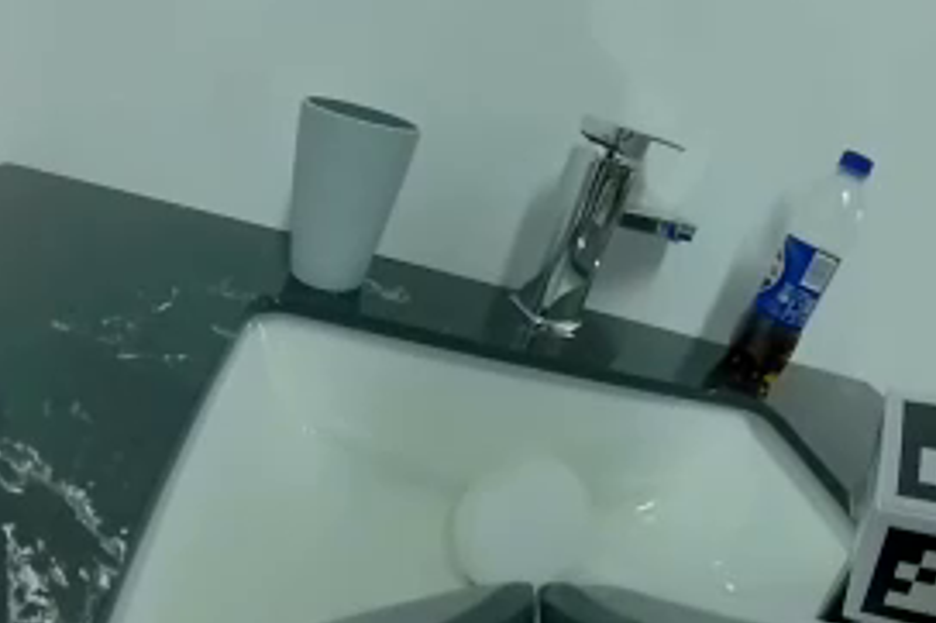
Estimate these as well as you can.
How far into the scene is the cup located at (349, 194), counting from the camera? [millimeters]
I'd say 337 millimeters.
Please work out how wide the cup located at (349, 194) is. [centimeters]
It measures about 6.9 centimeters.
